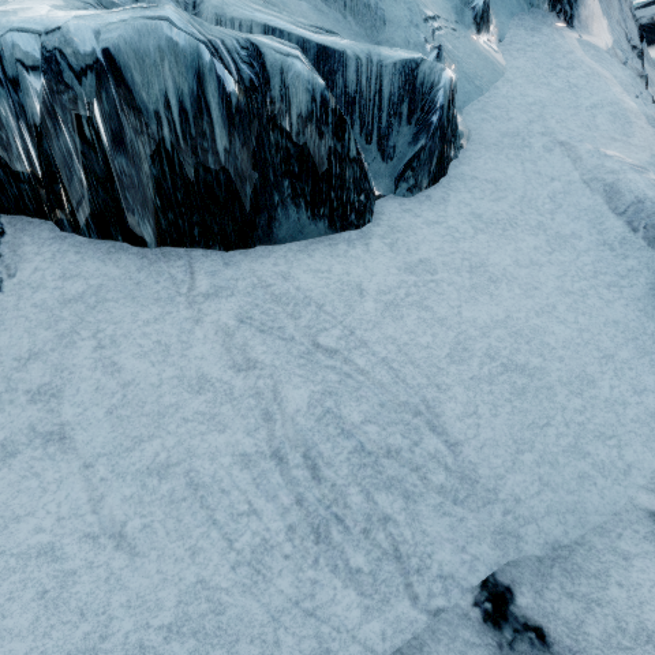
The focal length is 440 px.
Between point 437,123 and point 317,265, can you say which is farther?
point 437,123

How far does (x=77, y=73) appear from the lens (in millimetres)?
2444

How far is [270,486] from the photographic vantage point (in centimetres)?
257

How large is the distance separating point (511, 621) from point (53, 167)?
384 cm

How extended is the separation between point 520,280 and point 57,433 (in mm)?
3718

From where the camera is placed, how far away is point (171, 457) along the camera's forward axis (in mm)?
2543

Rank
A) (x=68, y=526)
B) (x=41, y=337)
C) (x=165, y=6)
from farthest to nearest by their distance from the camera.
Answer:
(x=41, y=337)
(x=165, y=6)
(x=68, y=526)

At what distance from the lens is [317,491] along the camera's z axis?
8.51 feet

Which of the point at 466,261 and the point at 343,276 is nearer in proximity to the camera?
the point at 343,276

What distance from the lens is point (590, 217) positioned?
15.2ft

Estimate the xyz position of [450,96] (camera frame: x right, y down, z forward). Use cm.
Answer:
(112, -212, 408)

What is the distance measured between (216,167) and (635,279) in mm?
3827

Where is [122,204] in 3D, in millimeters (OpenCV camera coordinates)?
(-1422, -852, 2931)

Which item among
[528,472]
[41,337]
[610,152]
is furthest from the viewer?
[610,152]

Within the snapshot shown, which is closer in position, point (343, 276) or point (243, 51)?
point (243, 51)

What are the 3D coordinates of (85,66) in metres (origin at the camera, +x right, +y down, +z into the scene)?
(-1.40, -1.51, 2.43)

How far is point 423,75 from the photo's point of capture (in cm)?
395

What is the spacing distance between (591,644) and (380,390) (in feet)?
5.69

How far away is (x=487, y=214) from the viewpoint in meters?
4.36

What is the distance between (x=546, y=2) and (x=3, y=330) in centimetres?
849

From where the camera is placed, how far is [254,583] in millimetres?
2300

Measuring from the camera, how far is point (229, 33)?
2.72 metres

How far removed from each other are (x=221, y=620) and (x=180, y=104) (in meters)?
2.91
